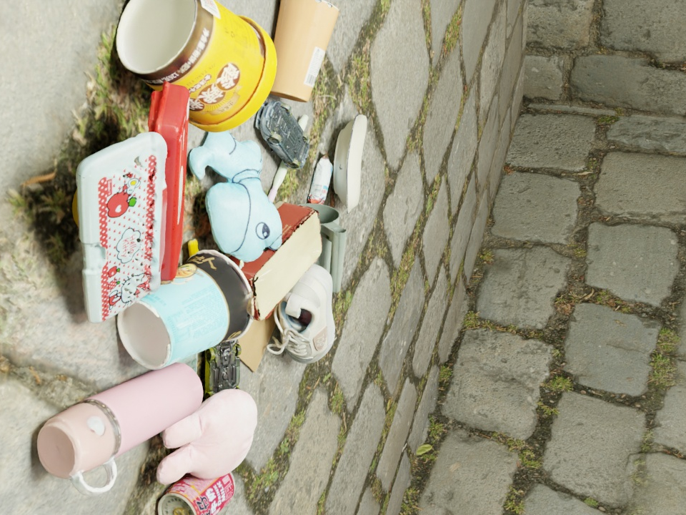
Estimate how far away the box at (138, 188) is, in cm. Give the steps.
Opposite edges: (183, 87), (92, 322)
Physical span across the line of sight ≈ 22.8 cm
Span in pixels = √((183 - 92)² + (322 - 87)²) = 252 px
Focal length ≈ 660 px
Distance from the camera = focal length × physical span / span in pixels = 660 × 22.8 / 252 = 59.7 cm
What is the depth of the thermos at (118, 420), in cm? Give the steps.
Opposite edges: (56, 477), (180, 362)
Physical span across the line of sight ≈ 17.4 cm
Span in pixels = √((180 - 56)² + (477 - 362)²) = 169 px
Distance from the camera = focal length × physical span / span in pixels = 660 × 17.4 / 169 = 68.0 cm
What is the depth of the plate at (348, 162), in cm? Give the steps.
Opposite edges: (357, 114), (347, 209)
Physical span across the line of sight ≈ 16.4 cm
Span in pixels = √((357 - 347)² + (209 - 114)²) = 96 px
Distance from the camera = focal length × physical span / span in pixels = 660 × 16.4 / 96 = 112.7 cm
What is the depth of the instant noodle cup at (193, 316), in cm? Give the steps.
Opposite edges: (134, 360), (244, 274)
Physical span across the line of sight ≈ 15.1 cm
Span in pixels = √((244 - 134)² + (360 - 274)²) = 140 px
Distance from the camera = focal length × physical span / span in pixels = 660 × 15.1 / 140 = 71.2 cm
